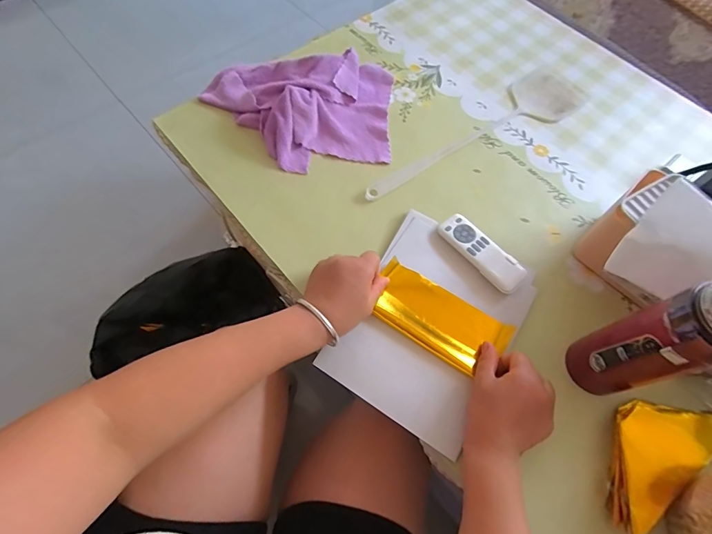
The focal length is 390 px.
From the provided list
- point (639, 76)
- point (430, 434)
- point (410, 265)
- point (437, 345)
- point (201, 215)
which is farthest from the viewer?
point (201, 215)

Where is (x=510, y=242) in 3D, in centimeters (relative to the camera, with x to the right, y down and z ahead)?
(21.9, -3.5, 55.0)

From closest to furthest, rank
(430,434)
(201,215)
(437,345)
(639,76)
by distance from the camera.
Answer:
1. (430,434)
2. (437,345)
3. (639,76)
4. (201,215)

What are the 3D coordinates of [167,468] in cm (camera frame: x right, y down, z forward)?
(-19.7, 21.1, 40.5)

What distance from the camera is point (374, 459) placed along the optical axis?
489 millimetres

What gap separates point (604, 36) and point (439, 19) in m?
0.643

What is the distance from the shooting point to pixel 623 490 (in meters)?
0.397

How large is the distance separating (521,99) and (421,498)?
0.648 metres

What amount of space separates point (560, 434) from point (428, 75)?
60.6 cm

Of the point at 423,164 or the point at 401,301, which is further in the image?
the point at 423,164

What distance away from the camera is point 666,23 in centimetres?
98.6

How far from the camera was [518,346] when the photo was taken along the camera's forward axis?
1.614ft

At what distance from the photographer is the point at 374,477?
476mm

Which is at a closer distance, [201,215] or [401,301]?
[401,301]

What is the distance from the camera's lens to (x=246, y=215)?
572 mm

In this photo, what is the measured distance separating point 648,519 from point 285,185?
0.578 metres

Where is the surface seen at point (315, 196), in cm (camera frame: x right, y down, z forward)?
(-6.0, -10.4, 57.4)

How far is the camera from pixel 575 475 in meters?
0.416

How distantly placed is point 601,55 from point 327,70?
548 mm

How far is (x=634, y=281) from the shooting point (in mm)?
417

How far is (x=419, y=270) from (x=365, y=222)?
0.106 meters

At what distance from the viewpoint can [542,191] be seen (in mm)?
598

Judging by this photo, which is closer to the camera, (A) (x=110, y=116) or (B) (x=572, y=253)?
(B) (x=572, y=253)
